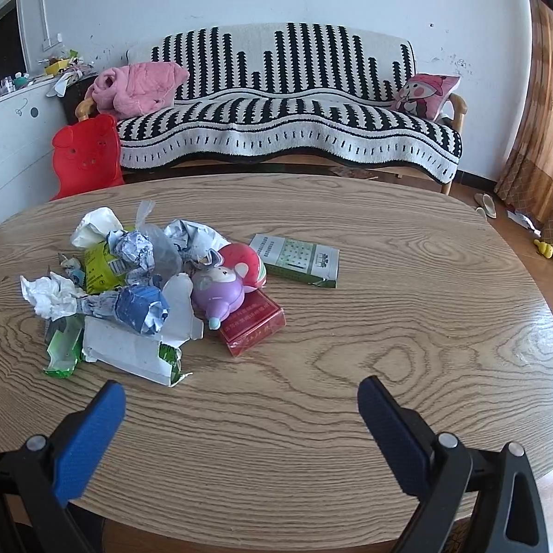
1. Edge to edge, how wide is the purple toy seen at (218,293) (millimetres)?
41mm.
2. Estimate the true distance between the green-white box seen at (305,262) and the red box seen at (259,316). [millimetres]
95mm.
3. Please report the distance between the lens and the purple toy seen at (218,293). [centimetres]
21.9cm.
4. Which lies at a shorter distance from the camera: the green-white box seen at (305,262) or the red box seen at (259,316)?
The red box.
